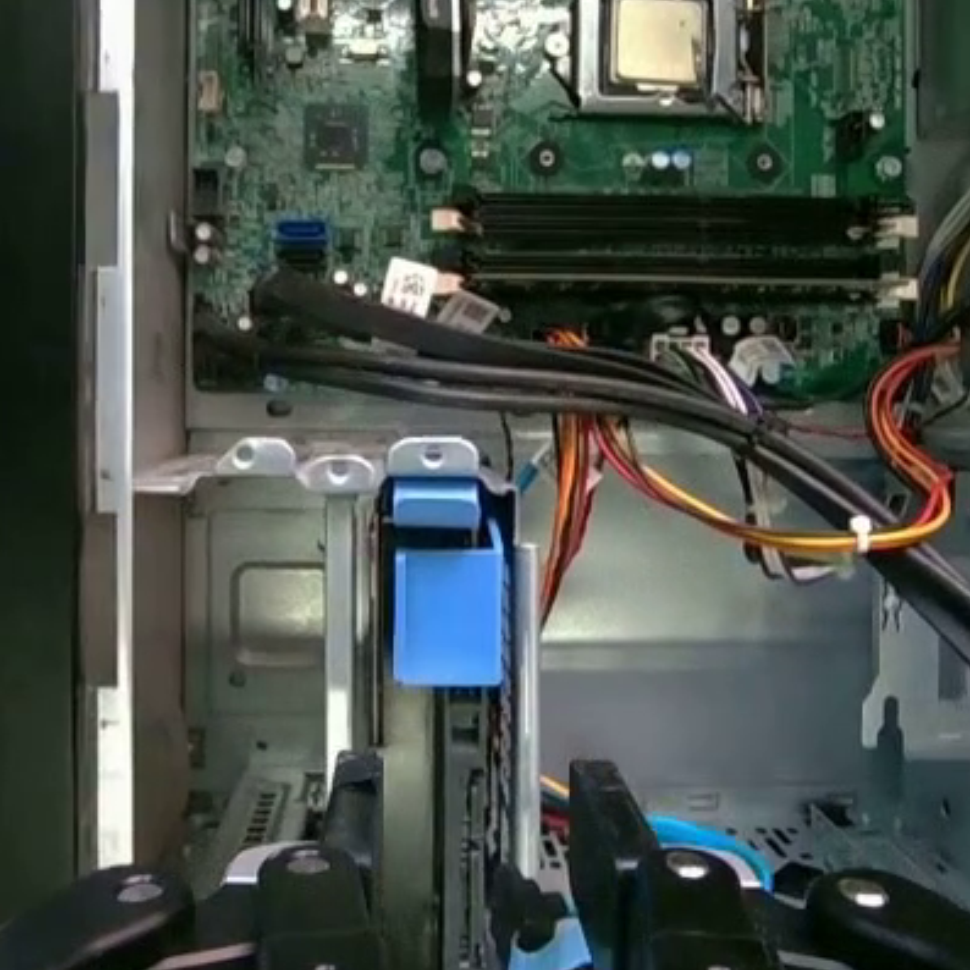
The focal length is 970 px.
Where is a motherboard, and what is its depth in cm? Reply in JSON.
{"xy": [538, 72], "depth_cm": 33.2}
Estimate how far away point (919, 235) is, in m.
0.344
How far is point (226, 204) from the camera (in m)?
0.329
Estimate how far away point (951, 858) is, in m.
0.309
